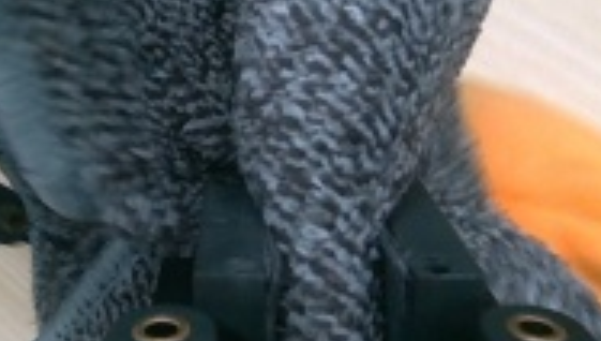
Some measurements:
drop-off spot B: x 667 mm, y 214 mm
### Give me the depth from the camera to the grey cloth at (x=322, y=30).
8.1 centimetres

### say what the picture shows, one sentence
A dark gripper is closed around a fold of fuzzy mottled grey material, with something soft and orange on the right and a pale surface behind.

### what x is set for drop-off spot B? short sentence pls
The x for drop-off spot B is 667 mm.

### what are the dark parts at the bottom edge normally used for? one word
Gripping

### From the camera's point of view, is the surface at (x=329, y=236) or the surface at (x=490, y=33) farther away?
the surface at (x=490, y=33)

